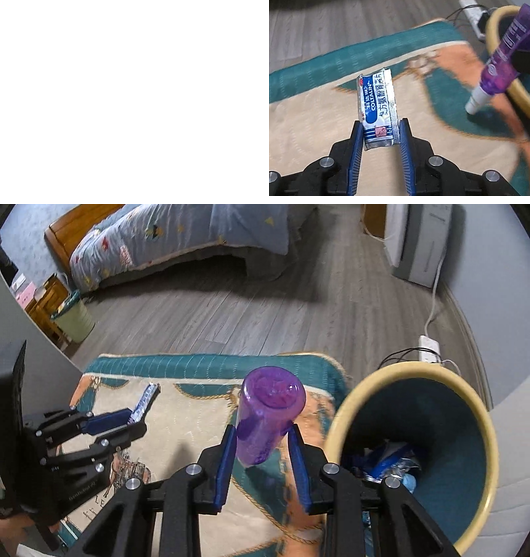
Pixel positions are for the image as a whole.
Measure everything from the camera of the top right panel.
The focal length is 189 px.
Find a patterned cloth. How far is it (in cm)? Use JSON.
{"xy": [284, 138], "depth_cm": 18.4}
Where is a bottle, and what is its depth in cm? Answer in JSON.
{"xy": [506, 58], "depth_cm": 12.8}
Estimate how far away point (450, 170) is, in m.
0.068
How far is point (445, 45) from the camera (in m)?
0.243
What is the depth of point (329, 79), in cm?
21.4
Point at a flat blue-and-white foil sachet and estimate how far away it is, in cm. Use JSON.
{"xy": [378, 110], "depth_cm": 12.5}
